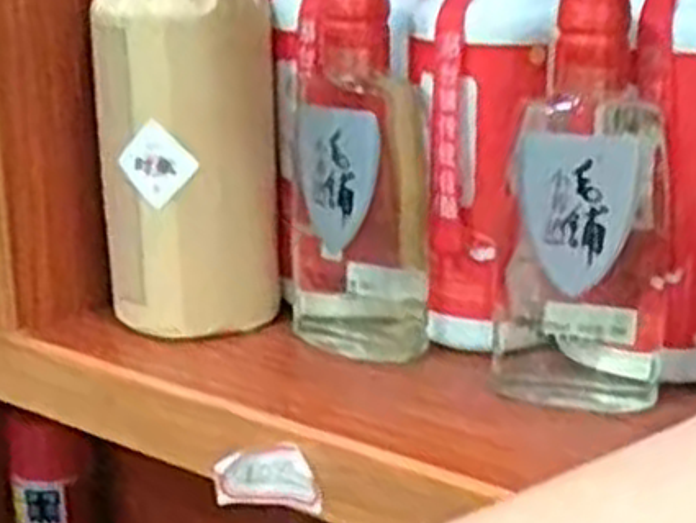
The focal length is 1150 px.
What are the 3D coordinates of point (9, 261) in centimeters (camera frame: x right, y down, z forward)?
(-15.3, 0.0, 52.5)

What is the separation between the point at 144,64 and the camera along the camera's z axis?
47.8 centimetres

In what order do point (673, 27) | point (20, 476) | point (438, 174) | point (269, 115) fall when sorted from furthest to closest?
point (20, 476) > point (269, 115) > point (438, 174) > point (673, 27)

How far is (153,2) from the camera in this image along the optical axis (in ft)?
1.546

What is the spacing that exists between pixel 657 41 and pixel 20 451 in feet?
2.098

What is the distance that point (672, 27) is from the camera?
412mm

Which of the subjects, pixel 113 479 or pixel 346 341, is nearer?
pixel 346 341

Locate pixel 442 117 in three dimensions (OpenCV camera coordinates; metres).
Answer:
(0.038, -0.058, 0.461)

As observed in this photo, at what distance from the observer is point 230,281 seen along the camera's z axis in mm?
513

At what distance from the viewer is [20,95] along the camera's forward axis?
50.4 cm

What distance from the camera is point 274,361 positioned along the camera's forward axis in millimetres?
502

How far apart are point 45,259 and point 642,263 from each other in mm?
270

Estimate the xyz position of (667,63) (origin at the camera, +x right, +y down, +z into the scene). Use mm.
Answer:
(116, -72, 415)

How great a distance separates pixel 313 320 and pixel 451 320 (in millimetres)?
64

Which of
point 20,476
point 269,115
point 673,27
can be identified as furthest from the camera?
point 20,476

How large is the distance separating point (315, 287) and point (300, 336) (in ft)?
0.083

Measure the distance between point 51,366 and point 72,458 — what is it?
1.284 feet

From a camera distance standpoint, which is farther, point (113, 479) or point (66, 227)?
point (113, 479)

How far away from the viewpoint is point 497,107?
0.454 meters

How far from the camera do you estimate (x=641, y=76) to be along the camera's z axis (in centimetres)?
41.8

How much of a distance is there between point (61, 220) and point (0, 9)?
0.320ft

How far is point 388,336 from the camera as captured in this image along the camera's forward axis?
487 millimetres

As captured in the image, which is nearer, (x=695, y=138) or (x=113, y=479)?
(x=695, y=138)
